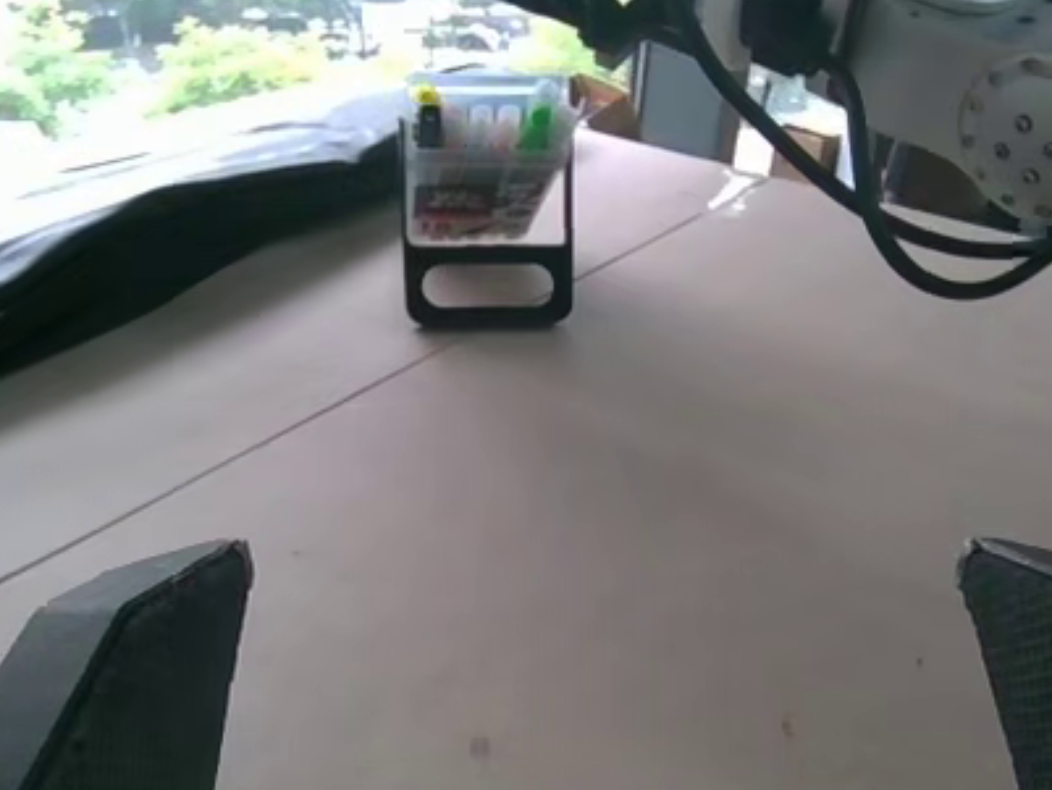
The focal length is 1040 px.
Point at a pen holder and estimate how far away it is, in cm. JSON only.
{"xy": [460, 195], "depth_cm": 47.0}
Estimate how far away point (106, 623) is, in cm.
7.4
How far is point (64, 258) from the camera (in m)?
0.42
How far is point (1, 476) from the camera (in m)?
0.36
